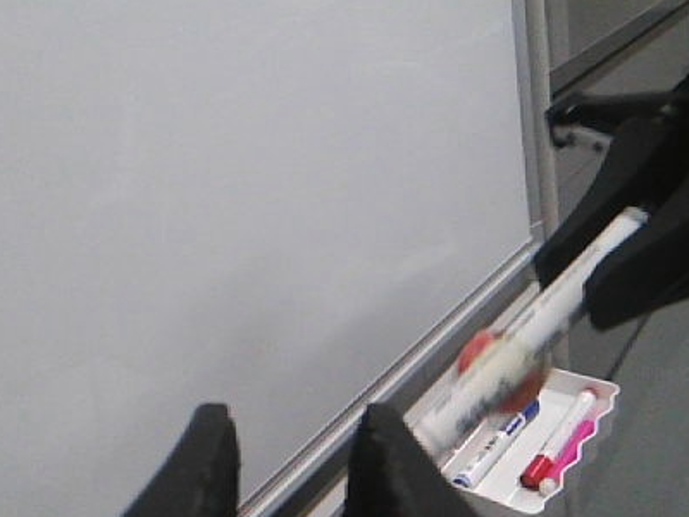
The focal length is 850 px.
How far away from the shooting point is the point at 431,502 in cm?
8.8

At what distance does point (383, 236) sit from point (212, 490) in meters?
0.486

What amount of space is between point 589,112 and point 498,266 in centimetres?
39.5

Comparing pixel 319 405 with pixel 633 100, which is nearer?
pixel 633 100

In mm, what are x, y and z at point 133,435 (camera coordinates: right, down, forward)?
(-99, 82, 397)

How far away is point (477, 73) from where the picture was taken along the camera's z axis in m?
0.665

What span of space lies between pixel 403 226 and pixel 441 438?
333mm

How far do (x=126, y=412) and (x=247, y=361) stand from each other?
86 millimetres

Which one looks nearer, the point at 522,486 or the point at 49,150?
the point at 49,150

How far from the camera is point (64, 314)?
0.358 m

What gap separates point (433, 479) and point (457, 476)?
61.7 cm

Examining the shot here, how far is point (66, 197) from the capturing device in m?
0.353

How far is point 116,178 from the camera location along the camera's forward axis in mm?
375

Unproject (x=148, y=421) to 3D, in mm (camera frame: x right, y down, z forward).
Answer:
(-93, 78, 405)

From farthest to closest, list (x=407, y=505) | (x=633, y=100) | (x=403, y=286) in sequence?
1. (x=403, y=286)
2. (x=633, y=100)
3. (x=407, y=505)

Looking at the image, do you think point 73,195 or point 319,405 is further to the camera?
point 319,405

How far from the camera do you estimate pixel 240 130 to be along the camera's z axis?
44.3cm

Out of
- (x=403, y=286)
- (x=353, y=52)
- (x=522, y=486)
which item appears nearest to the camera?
(x=353, y=52)

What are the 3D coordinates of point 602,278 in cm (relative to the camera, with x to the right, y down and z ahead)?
(7.8, 0.6, 26.4)

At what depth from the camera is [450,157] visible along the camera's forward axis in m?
0.641

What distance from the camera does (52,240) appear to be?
350 millimetres

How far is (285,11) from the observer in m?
0.464

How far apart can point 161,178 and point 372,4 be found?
21.2 centimetres
